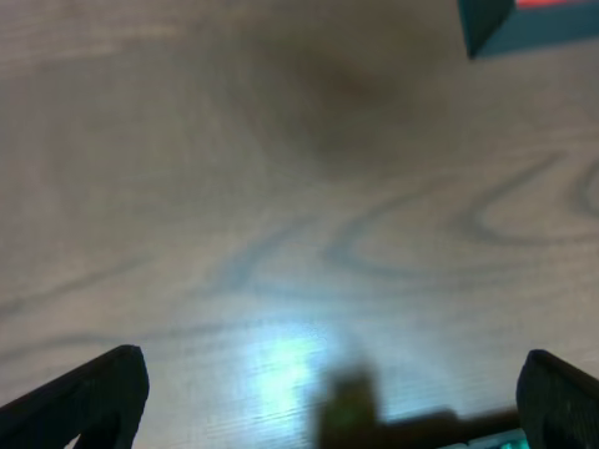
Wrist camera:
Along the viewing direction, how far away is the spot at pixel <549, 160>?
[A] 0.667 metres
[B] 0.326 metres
B
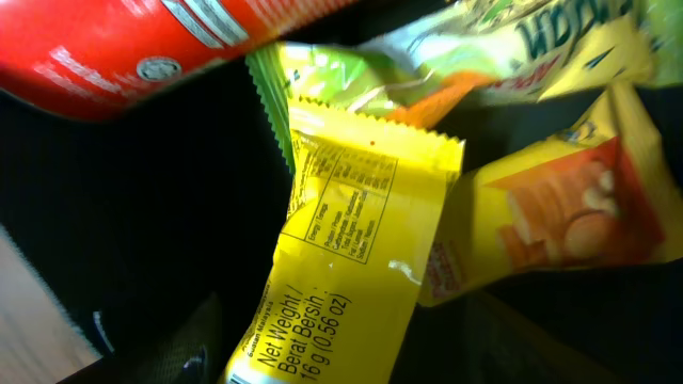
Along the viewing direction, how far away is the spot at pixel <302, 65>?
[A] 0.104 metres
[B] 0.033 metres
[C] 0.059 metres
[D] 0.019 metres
A
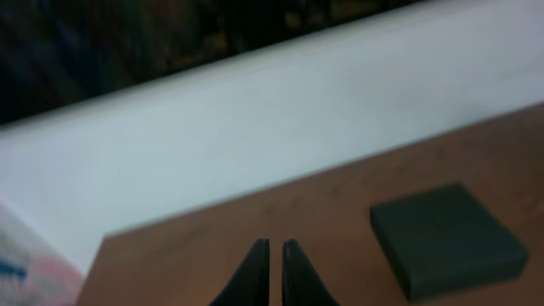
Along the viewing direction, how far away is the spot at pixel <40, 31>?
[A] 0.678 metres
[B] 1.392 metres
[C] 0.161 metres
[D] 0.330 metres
A
